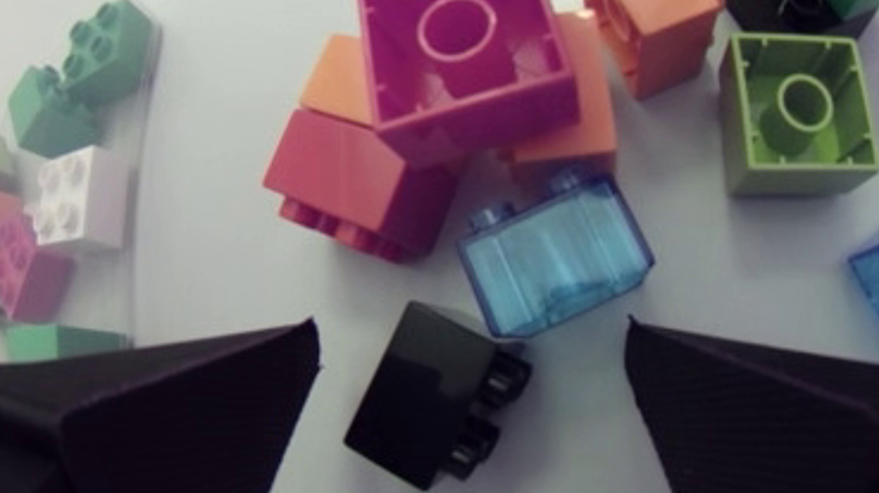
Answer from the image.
Suppose a fan blew on the lime brick at (799, 113) from the side that faces the centre of the picture. Which way would it get pushed, right or left?
Right.
Suppose the lime brick at (799, 113) gets packed so it sits right over the black duplo brick at (441, 394). In the photo, does the lime brick at (799, 113) move right or left?
Left.
